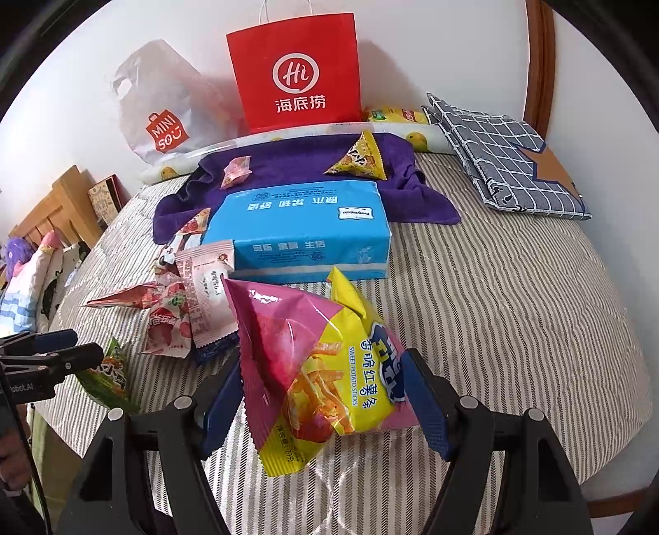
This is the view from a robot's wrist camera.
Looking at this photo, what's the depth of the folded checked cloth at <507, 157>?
311 mm

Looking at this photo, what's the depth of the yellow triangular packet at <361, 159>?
303 mm

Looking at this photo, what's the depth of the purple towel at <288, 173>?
362 mm

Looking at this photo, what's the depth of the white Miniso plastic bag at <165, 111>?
331 mm

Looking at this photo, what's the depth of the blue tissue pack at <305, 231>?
186 mm

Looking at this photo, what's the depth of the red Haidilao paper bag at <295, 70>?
326 mm

